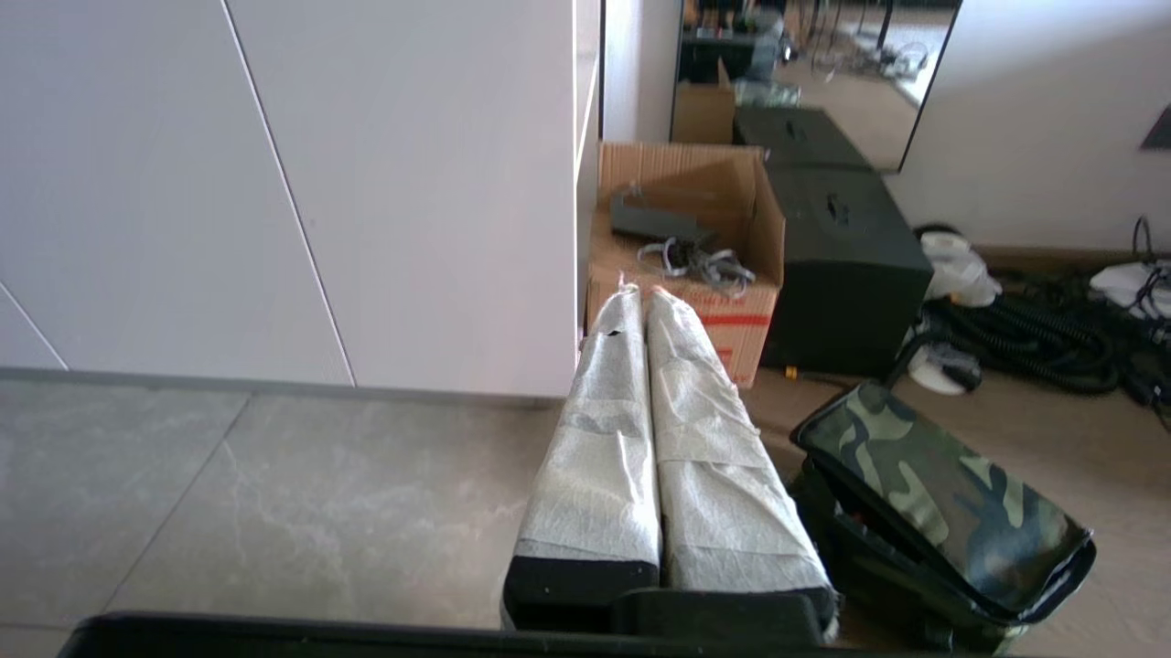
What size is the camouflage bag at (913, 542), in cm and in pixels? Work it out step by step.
Physical size ≈ 23.8 cm
Edges: (870, 606), (974, 452)
Size in pixels = √((974 - 870)² + (606 - 452)²) = 186 px
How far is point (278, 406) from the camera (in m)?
1.050
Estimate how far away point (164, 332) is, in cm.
89.7
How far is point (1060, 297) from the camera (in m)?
1.285
